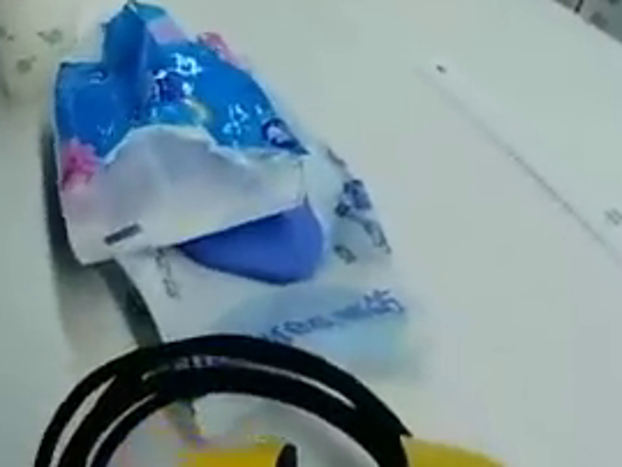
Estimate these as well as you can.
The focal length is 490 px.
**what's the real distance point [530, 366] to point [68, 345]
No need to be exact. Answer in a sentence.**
They're about 20 cm apart.

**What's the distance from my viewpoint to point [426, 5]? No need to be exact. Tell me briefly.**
Estimated at 55 cm.

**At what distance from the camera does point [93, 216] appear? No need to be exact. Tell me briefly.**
About 16 cm from the camera.

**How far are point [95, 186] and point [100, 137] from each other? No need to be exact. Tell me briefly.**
About 3 cm, straight-line.

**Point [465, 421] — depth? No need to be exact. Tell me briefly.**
Maybe 18 cm.

